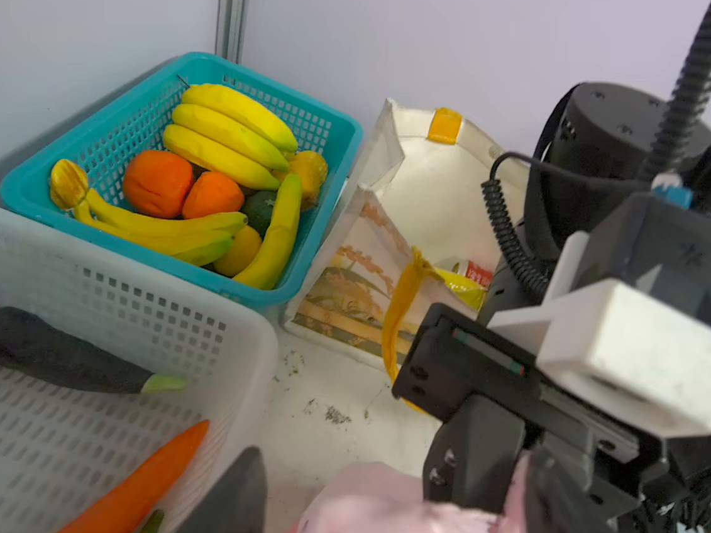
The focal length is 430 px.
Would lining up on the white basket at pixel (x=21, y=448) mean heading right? no
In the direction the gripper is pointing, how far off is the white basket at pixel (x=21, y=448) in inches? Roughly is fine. Close to 6 in.
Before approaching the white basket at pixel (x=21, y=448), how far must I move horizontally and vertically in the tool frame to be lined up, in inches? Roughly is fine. You'd move 11 in to the left and 8 in down.
